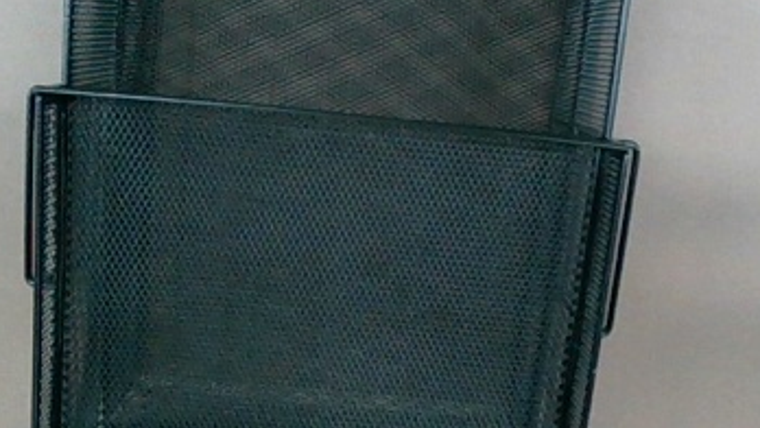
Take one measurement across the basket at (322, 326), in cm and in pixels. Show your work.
Real size ≈ 25.3 cm
Opposite edges: (36, 305), (595, 357)
Apparent size = √((595 − 36)² + (357 − 305)²) = 561 px
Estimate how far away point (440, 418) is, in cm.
52.9
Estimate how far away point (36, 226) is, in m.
0.37
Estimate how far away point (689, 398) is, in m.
0.53
